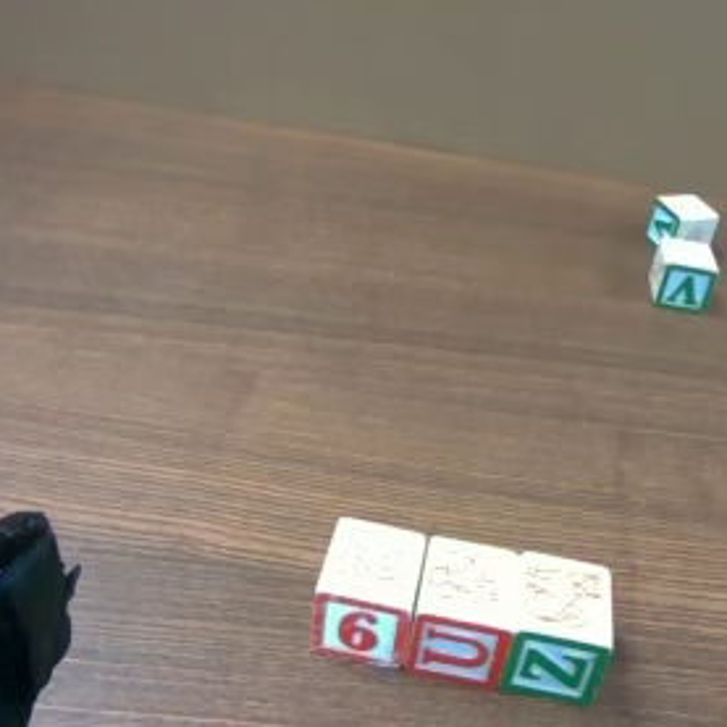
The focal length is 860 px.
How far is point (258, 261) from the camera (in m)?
0.45
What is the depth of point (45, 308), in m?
0.39
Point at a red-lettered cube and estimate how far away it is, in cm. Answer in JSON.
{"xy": [468, 581], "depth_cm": 26.3}
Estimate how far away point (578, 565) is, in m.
0.28
